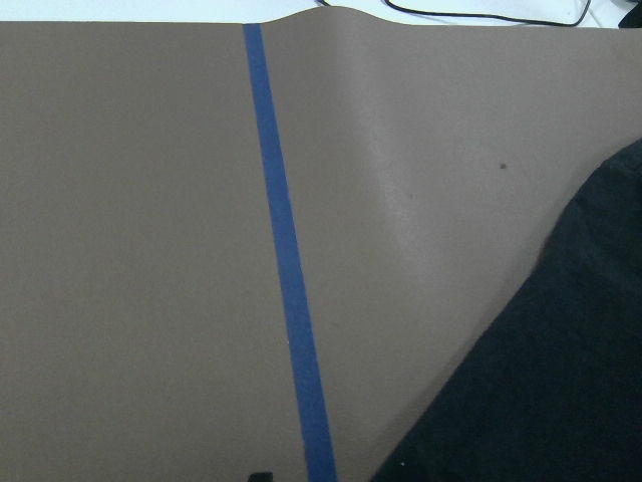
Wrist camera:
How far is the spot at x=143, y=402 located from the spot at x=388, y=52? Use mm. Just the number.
230
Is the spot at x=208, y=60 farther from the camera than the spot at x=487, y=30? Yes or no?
no
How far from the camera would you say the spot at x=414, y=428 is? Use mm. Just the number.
171
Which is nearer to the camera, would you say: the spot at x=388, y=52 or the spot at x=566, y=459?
spot at x=566, y=459
